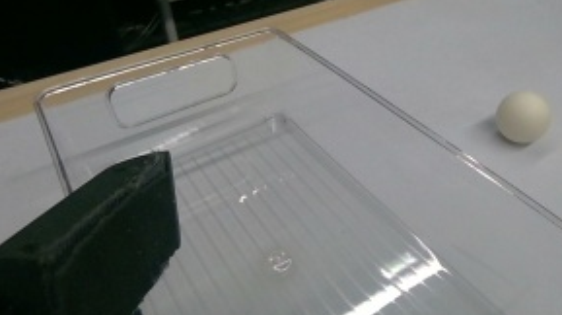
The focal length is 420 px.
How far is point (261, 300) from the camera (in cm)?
22.9
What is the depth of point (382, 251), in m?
0.255
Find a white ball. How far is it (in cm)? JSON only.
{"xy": [522, 115], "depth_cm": 31.2}
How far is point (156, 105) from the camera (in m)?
0.364
